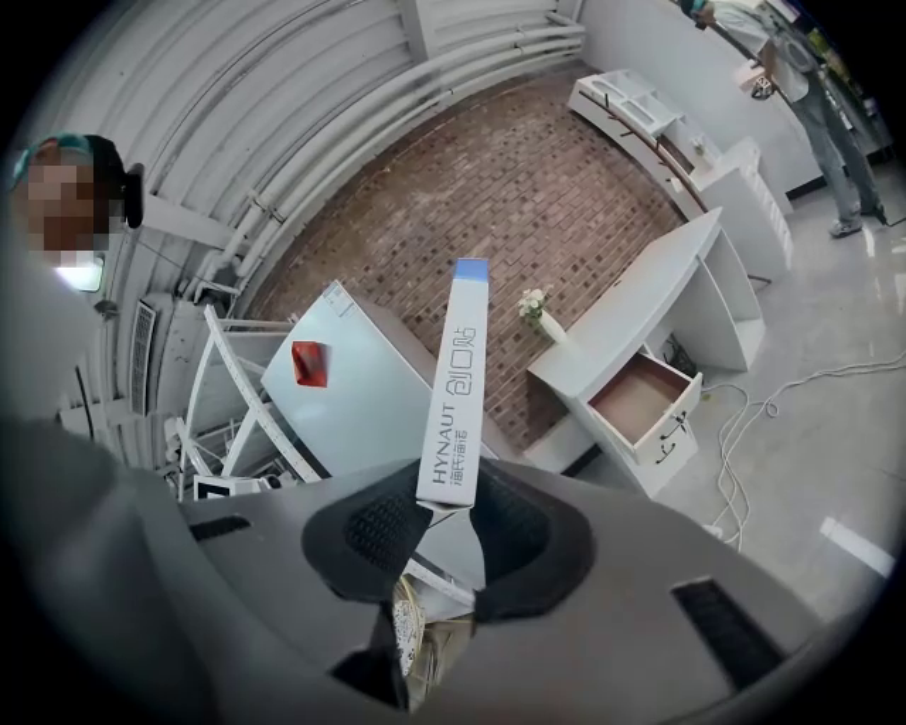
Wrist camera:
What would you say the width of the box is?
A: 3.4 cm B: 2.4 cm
B
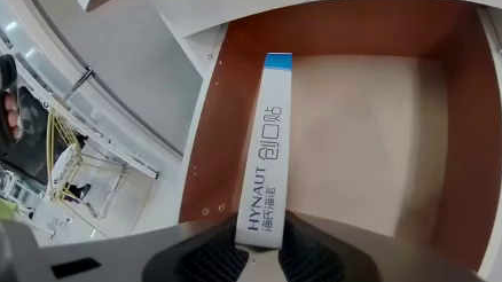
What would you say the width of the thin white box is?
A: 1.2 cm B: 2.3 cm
B
